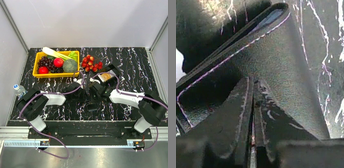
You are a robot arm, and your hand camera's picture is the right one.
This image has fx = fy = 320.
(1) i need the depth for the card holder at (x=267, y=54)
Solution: 159 mm
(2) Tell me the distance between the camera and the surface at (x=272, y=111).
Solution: 104 mm
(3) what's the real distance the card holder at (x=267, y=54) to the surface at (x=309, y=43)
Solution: 47 mm
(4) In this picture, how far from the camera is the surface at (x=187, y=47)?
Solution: 140 mm
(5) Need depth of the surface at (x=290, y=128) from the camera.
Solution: 90 mm
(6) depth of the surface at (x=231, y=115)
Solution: 99 mm
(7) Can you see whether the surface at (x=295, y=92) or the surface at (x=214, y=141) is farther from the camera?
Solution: the surface at (x=295, y=92)
